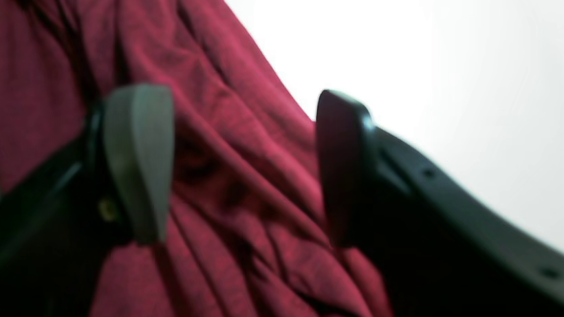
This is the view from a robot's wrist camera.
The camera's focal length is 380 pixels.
Point [545, 108] closer than 10 centimeters to the lens? True or false? false
which one closer to camera, point [463, 136] or point [183, 249]? point [183, 249]
Need depth of point [505, 199] from the camera. Answer in centimeters. 23.2 centimeters
